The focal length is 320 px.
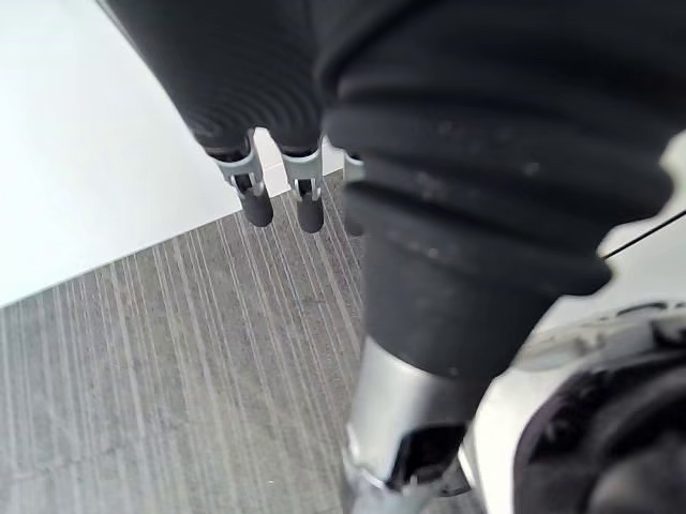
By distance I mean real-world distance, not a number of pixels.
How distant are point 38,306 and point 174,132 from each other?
59.2 cm

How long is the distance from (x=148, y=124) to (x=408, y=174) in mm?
572

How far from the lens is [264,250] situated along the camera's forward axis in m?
0.734

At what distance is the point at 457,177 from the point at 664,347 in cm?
11.1

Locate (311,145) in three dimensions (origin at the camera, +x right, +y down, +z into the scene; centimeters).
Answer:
(-1.7, -4.8, 13.1)

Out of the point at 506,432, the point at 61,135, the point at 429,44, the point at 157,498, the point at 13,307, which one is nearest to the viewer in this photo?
the point at 429,44

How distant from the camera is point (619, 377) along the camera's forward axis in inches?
4.14

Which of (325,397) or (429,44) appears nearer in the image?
(429,44)

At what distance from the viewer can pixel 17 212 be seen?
1.790 ft

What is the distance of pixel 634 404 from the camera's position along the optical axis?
0.323ft

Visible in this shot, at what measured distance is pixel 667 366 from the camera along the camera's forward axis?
101 mm

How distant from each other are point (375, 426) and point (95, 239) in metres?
0.819

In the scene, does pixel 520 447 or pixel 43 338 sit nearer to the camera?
pixel 520 447

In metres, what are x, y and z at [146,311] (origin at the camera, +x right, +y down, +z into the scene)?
(-0.461, 0.107, 0.721)

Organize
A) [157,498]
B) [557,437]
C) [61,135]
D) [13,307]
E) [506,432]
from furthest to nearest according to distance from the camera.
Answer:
1. [13,307]
2. [157,498]
3. [61,135]
4. [506,432]
5. [557,437]

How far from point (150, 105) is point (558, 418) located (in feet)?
1.892

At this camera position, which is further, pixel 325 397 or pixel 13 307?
pixel 13 307

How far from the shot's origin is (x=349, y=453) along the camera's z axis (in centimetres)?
8.1

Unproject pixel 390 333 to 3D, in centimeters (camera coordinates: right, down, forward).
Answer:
(0.8, 1.4, 6.5)

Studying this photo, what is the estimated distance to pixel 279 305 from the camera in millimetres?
697

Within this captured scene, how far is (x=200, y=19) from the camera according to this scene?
0.213 ft

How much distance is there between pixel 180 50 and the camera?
0.072 meters

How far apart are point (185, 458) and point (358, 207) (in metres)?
0.770
